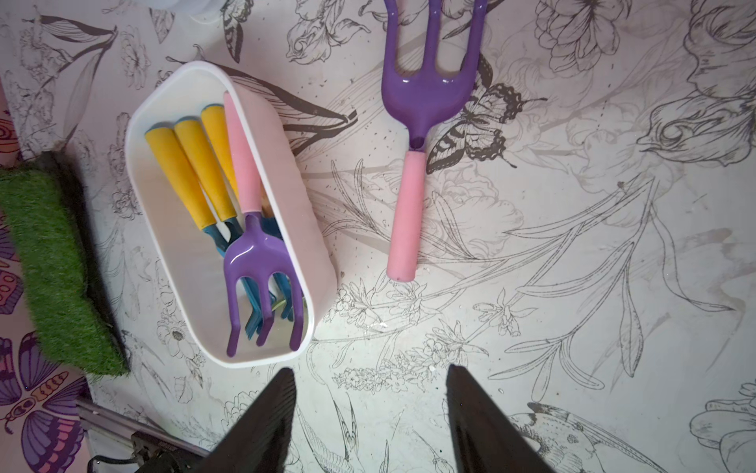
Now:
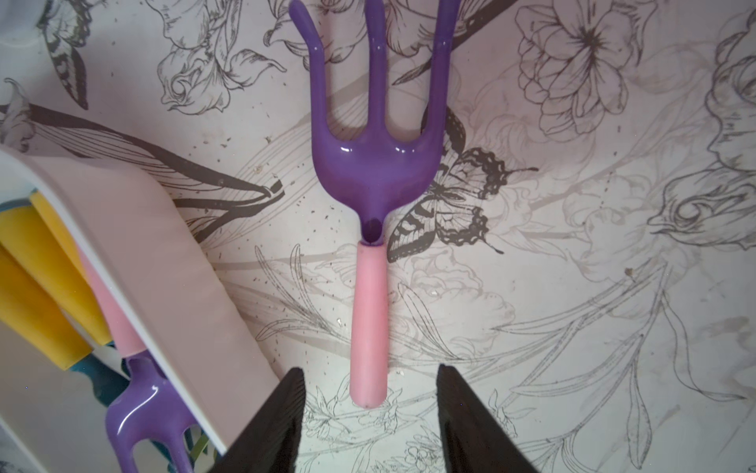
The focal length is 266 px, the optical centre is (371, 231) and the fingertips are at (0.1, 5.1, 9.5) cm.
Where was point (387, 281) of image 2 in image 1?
[424, 189]
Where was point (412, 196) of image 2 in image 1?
[449, 114]
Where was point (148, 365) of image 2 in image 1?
[256, 224]
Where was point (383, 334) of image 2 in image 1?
[416, 223]
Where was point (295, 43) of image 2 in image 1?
[379, 13]
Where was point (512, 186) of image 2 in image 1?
[526, 113]
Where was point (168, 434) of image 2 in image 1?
[260, 277]
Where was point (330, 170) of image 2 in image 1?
[393, 96]
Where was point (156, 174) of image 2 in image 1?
[273, 106]
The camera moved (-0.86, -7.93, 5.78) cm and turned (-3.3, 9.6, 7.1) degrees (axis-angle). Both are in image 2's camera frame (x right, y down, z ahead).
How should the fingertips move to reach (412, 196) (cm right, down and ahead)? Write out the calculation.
In image 1: (449, 114)
Lens distortion: small, but non-square pixels can throw off triangulation
Estimated depth ≈ 14.2 cm
Right of the camera = (x − centre x) × depth ÷ focal length = (412 − 371) × 14.2 ÷ 266 = 2.2 cm
Down from the camera = (y − centre y) × depth ÷ focal length = (196 − 231) × 14.2 ÷ 266 = -1.9 cm
Offset = (right, down, depth) − fingertips = (2.2, -1.9, 14.2) − (0.1, 5.1, 9.5) = (2.1, -7.0, 4.7) cm
Would closing now pinch that exact spot? no
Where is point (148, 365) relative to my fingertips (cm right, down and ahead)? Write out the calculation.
In image 1: (256, 224)
Lens distortion: small
With the camera's turn undone = (256, 224) rotated by (3.3, -9.6, -7.1) degrees = (197, 226)
Shift in y = 226 − 365 = -139 px
Pixels from centre = 226 − 231 = -5 px
Depth = (focal length × move down − pixels from centre × move ahead) ÷ shift = (266 × (-7.93) − (-5) × 5.78) ÷ (-139) = (-2109.38 − (-28.9)) ÷ (-139) = -2080.48 ÷ (-139) = 15.0 cm
Right of the camera ≈ -12.6 cm
Down from the camera ≈ 7.0 cm
Offset = (right, down, depth) − fingertips = (-12.6, 7.0, 15.0) − (0.1, 5.1, 9.5) = (-12.7, 1.9, 5.5) cm
Would closing now pinch that exact spot? no
